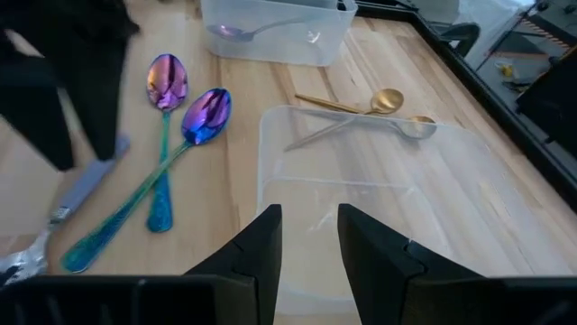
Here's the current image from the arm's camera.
If the gold spoon @ [388, 99] and the lavender utensil @ [207, 116] traded places, would the lavender utensil @ [207, 116] then be on the right or left of the gold spoon @ [388, 99] in the photo?
right
Suppose I flip the picture like a mirror. Where does the gold spoon @ [388, 99] land relative to the lavender utensil @ [207, 116]: right or left?
left
